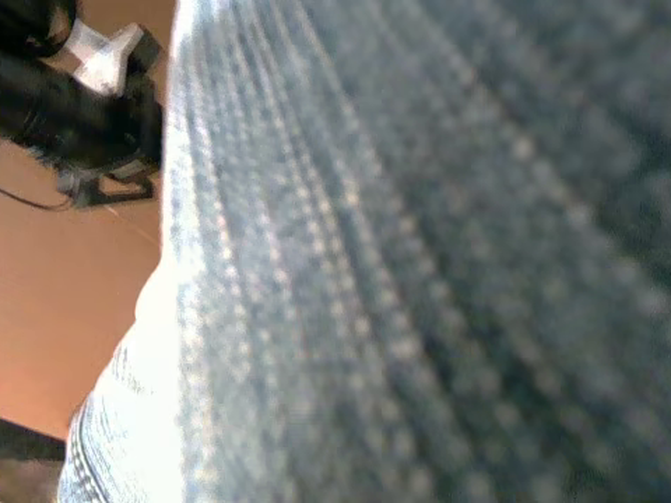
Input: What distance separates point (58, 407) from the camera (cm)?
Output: approx. 82.2 cm
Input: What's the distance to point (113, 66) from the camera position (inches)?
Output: approx. 12.7 in
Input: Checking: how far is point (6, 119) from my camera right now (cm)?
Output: approx. 24.8 cm
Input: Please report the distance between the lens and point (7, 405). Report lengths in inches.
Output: approx. 30.9 in
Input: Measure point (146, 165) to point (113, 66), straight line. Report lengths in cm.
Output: approx. 8.2 cm
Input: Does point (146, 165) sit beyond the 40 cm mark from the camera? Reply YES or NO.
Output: NO
